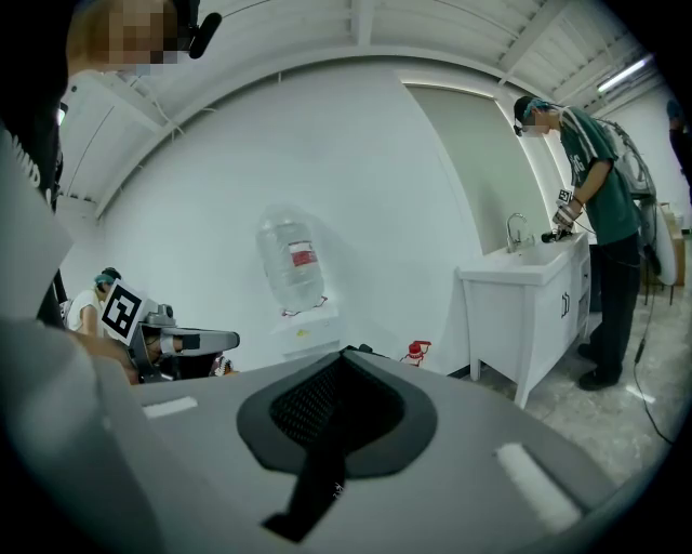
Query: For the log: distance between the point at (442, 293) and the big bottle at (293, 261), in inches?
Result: around 35.7 inches
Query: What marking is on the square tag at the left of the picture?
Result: It has a black-and-white blocky pattern, like a fiducial marker.
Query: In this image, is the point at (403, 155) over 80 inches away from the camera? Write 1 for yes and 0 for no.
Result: 0
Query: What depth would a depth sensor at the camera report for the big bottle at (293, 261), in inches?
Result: around 27.7 inches
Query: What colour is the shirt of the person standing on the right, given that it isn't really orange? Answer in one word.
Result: Green
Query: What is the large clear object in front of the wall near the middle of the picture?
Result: It is a large clear plastic water bottle.
